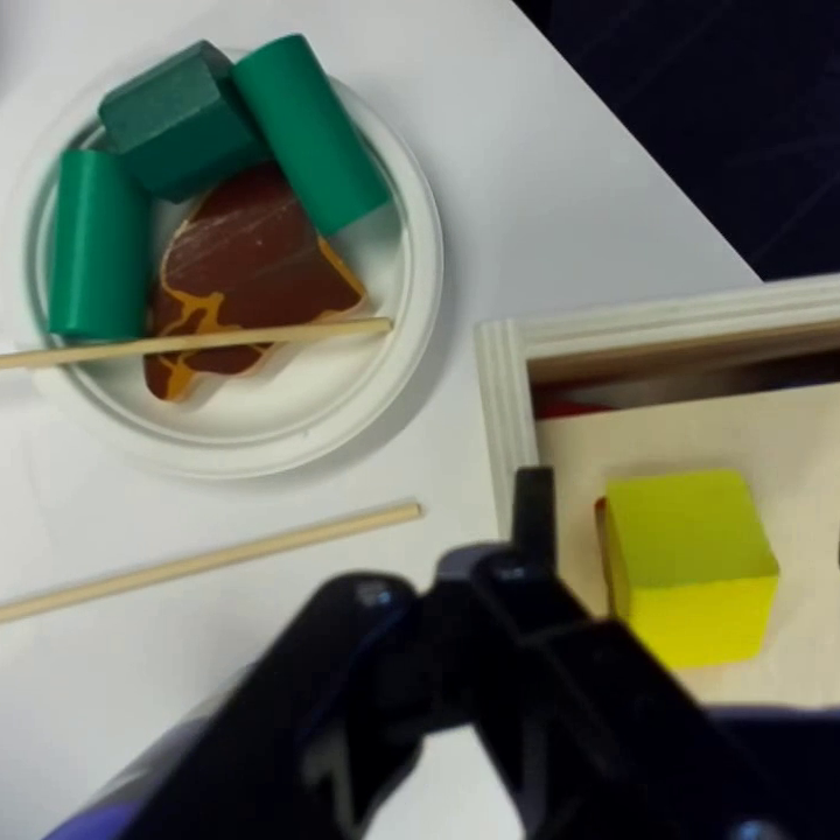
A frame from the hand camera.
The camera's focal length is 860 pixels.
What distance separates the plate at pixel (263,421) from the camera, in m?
0.312 m
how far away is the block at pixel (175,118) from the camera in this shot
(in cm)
27.6 cm
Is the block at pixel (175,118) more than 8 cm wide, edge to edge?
nope
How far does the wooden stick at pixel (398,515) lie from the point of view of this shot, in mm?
315 mm
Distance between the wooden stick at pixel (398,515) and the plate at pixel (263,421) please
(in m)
0.060 m
